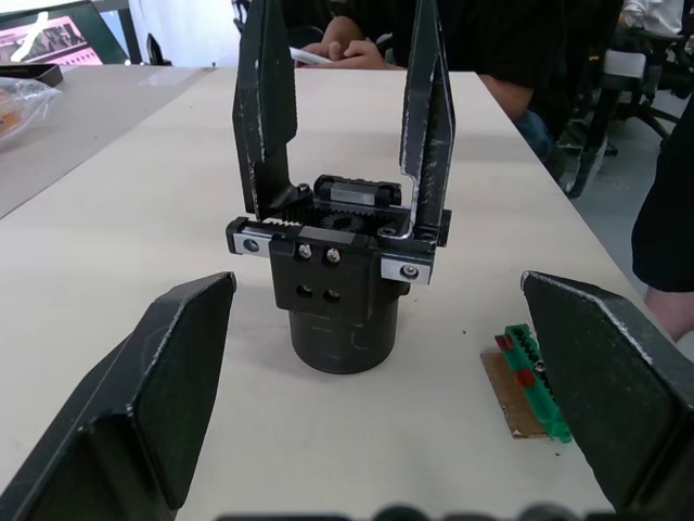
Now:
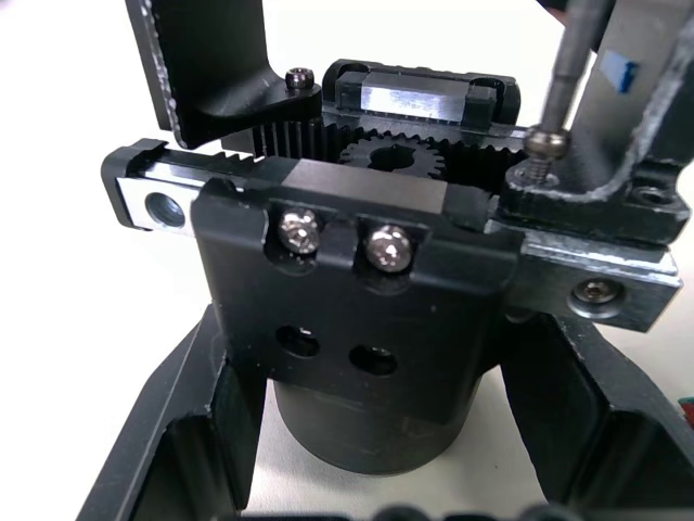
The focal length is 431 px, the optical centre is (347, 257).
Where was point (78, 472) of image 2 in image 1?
hidden
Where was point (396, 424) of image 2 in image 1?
[348, 335]
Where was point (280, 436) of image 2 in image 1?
[293, 359]
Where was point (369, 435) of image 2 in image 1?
[337, 342]
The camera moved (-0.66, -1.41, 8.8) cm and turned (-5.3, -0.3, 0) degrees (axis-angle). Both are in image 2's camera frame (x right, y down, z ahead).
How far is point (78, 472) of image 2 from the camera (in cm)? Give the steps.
Match in image 1: hidden, so can't triangulate
Depth by eye ≈ 8.8 cm
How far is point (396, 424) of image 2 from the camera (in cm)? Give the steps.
Match in image 1: (348, 335)
Lens distortion: small
With the camera's turn undone = (348, 335) rotated by (5.3, 0.3, 0) degrees = (350, 294)
Parallax in y = 294 - 424 = -130 px
Pixels from centre = 294 - 257 = 37 px
Depth = (focal length * move down - pixels from centre * move ahead) / parallax = (431 * (-1.41) - 37 * 8.8) / (-130) = (-607.71 - 325.6) / (-130) = -933.31 / (-130) = 7.2 cm
